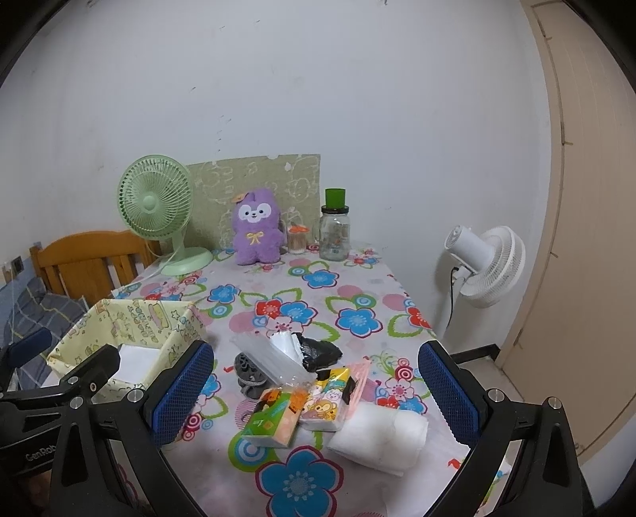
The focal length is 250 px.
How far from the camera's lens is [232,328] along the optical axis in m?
0.40

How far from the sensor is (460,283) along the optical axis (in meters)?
0.71

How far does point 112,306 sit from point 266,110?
0.63 meters

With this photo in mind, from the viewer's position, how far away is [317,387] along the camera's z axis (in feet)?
0.83

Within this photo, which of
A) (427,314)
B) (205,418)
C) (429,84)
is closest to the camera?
(205,418)

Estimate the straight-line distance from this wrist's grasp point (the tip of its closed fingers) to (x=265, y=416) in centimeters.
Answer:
14.5

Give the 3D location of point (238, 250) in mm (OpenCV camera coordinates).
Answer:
(-207, -58, 632)

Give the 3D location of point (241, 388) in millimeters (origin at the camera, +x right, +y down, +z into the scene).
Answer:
(-98, 151, 284)

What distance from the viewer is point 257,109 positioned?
0.59 metres

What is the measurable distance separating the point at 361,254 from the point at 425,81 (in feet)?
2.08

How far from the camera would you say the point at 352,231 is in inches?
30.40

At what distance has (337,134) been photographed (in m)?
0.64

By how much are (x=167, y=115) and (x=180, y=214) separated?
1.282ft

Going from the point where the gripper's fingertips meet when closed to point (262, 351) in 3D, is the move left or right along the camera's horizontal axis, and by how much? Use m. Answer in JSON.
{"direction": "left", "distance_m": 0.060}

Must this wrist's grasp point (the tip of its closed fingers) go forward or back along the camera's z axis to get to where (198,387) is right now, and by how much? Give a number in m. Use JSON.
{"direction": "back", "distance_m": 0.039}

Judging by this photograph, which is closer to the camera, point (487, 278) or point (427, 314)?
point (487, 278)

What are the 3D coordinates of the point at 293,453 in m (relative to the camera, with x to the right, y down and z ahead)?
(-0.023, 0.189, 0.204)

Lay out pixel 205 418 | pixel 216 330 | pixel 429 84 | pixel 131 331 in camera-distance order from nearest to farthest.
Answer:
1. pixel 205 418
2. pixel 131 331
3. pixel 216 330
4. pixel 429 84

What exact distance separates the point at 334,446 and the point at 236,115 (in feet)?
2.59

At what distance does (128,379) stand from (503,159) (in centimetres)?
124.8

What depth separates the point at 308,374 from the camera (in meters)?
0.26

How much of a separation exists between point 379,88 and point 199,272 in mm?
758

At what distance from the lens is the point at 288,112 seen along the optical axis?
0.60 meters

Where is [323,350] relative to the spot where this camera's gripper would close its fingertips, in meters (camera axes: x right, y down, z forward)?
(0.009, 0.069, 0.189)

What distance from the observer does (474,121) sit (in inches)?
24.29

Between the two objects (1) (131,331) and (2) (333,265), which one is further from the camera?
(2) (333,265)

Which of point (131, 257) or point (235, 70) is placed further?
point (131, 257)
